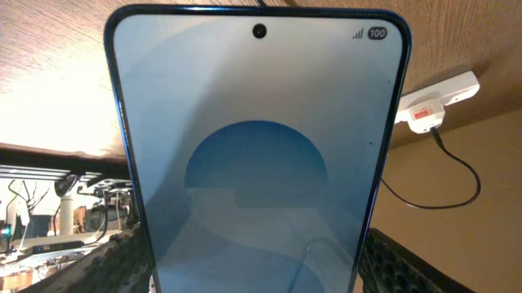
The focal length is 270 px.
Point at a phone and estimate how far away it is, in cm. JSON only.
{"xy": [258, 88], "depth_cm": 6.9}
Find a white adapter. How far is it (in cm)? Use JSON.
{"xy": [421, 111], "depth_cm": 40.2}
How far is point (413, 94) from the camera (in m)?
0.423
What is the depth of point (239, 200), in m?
0.084
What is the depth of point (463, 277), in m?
0.649
